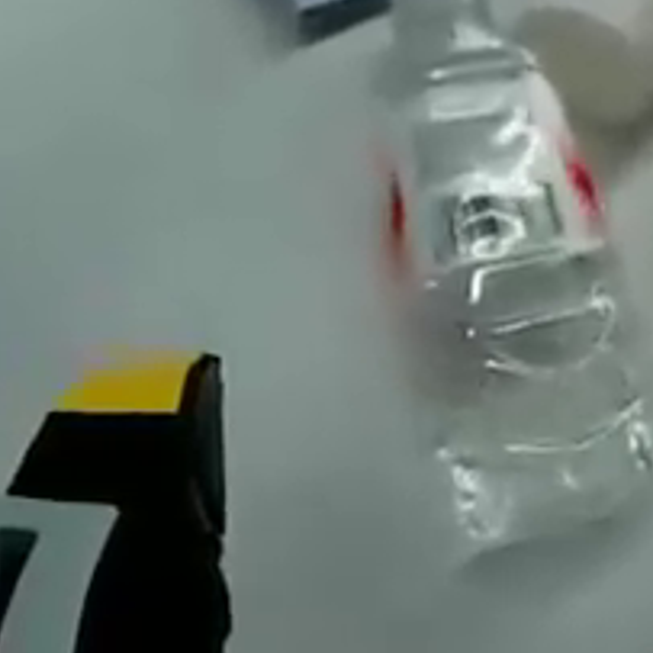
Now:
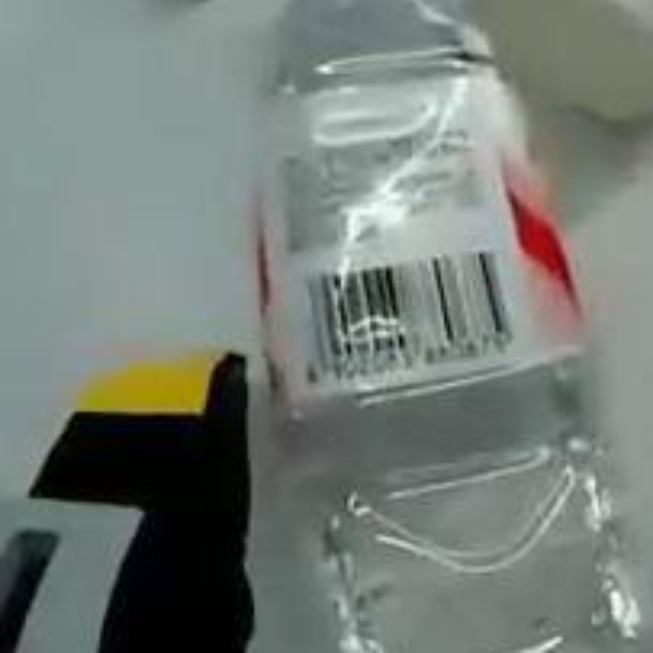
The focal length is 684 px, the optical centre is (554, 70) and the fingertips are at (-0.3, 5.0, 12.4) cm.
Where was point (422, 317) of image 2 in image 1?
[511, 230]
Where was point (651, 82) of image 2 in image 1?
[644, 93]
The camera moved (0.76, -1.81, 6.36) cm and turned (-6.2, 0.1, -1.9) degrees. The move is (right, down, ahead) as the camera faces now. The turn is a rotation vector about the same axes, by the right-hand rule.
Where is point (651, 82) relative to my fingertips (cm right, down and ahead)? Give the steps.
Match in image 1: (644, 93)
Lens distortion: small
Without the rotation = (644, 93) rotated by (6.2, -0.1, 1.9) degrees = (643, 22)
Shift in y = 22 - 82 = -60 px
Pixels from centre = 22 - 70 = -48 px
Depth = (focal length * move down - pixels from centre * move ahead) / shift = (684 * (-1.81) - (-48) * 6.36) / (-60) = (-1238.04 - (-305.28)) / (-60) = -932.76 / (-60) = 15.5 cm
Right of the camera = (x - centre x) * depth / focal length = (651 - 554) * 15.5 / 684 = 2.2 cm
Down from the camera = (y - centre y) * depth / focal length = (82 - 70) * 15.5 / 684 = 0.3 cm
From the fingertips = (right, down, depth) - fingertips = (2.2, 0.3, 15.5) - (-0.3, 5.0, 12.4) = (2.5, -4.7, 3.1) cm
Would closing now pinch that exact spot? no
